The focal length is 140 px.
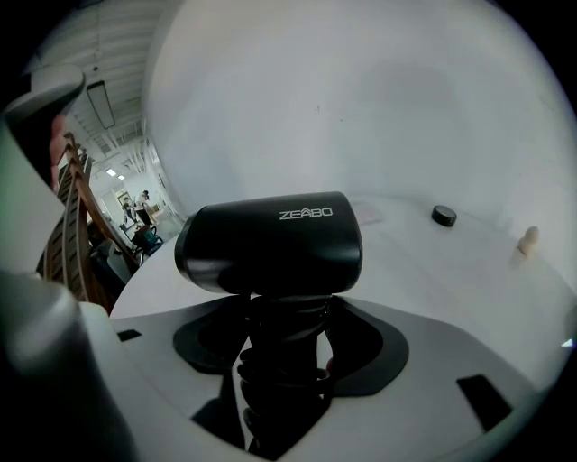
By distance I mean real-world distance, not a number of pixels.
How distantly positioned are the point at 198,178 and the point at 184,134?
1.102 feet

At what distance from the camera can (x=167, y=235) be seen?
267.5 centimetres

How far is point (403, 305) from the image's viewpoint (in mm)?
98

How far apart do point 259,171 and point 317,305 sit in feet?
1.670

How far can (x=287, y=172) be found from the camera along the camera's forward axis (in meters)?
0.424

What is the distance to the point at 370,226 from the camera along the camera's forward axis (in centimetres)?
20.4

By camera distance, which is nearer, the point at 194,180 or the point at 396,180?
the point at 396,180

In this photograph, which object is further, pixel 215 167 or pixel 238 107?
pixel 215 167

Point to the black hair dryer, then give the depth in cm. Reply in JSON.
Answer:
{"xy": [270, 242], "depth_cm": 8.1}

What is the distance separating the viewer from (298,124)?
0.305 meters

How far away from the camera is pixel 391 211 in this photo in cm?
22.4

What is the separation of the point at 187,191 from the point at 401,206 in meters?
1.763

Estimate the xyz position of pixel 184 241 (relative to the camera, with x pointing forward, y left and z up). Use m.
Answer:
(0.089, 0.079, -0.009)

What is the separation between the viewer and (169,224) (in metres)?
3.162

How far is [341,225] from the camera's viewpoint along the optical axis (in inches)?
3.23

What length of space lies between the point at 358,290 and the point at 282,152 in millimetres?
409

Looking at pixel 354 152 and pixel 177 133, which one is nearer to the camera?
pixel 354 152

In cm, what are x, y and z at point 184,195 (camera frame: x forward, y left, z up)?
(150.0, 136.4, 44.3)
